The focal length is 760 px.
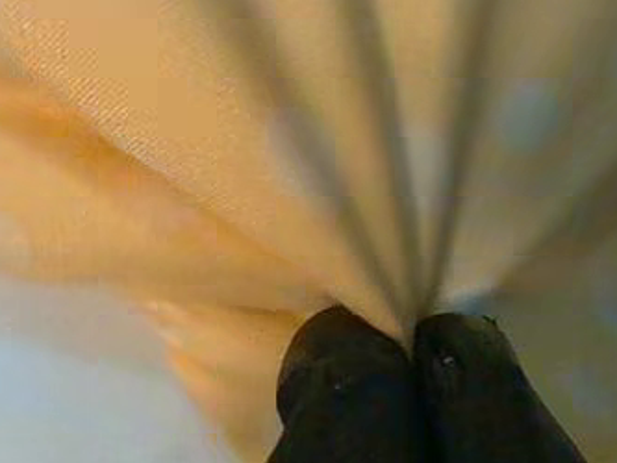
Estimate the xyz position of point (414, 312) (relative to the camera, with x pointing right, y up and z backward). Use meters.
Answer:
(0.012, -0.010, -0.088)

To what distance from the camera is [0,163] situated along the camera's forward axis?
0.289ft

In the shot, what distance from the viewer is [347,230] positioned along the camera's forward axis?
0.268 ft

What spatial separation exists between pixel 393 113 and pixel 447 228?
0.049 ft

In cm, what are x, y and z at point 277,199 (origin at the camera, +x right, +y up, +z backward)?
(-0.3, 0.3, -7.9)

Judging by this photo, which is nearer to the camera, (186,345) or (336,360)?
(336,360)

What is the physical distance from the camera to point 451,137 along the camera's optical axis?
8.7 centimetres

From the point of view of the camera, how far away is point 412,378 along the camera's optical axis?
0.260 ft

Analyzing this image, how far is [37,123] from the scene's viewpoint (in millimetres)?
85

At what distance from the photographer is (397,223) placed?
0.277 ft

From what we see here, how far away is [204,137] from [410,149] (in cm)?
2.3

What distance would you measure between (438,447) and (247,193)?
0.032 m

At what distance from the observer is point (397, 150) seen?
84 mm

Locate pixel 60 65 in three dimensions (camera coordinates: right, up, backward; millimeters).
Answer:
(-24, 16, -75)

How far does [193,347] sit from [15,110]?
1.43 inches

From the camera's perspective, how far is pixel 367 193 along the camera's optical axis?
8.2 cm

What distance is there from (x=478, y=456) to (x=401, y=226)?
0.030 meters

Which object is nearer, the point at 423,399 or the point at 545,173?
the point at 423,399

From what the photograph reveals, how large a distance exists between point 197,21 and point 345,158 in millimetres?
20

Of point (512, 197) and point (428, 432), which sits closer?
point (428, 432)

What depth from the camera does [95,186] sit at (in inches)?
3.37
